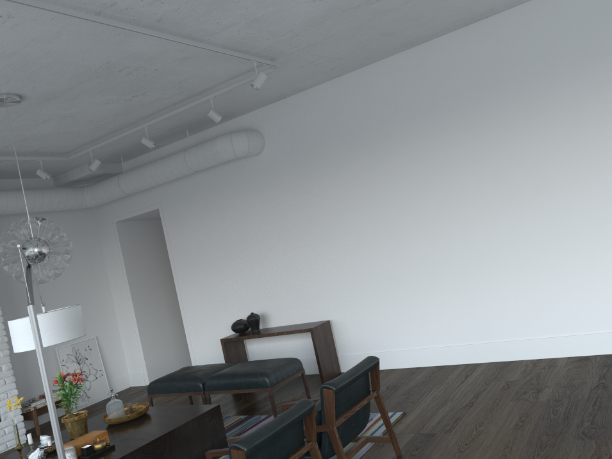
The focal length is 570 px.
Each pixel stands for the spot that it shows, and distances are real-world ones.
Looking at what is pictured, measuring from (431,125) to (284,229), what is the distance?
2.14m

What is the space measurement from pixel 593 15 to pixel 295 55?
2582 mm

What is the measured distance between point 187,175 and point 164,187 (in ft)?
1.53

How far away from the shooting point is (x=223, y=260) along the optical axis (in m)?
7.32

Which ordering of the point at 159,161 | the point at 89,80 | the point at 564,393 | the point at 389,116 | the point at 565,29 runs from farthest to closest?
the point at 159,161, the point at 389,116, the point at 565,29, the point at 89,80, the point at 564,393

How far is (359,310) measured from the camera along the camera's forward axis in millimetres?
6330

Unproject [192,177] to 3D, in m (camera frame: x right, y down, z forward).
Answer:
(-1.49, -0.69, 7.47)

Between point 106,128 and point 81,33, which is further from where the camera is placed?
point 106,128

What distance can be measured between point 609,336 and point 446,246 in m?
1.64

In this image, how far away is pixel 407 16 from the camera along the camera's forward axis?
4.82 m

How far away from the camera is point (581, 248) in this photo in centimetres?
507

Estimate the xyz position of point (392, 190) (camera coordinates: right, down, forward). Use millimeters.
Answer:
(911, -415, 5979)

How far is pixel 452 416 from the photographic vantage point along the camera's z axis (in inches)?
172

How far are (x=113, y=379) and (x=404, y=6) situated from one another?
654 centimetres

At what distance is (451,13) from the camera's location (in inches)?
196

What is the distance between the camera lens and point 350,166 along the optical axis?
6.21m

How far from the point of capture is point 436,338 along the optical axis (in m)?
5.88

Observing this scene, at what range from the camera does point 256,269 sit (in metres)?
7.05

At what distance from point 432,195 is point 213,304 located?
10.9 feet

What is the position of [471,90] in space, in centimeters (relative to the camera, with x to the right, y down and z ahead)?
(159, -133, 544)

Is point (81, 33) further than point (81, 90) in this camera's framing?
No

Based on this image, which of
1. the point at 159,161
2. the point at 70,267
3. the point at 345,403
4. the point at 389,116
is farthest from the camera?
the point at 70,267
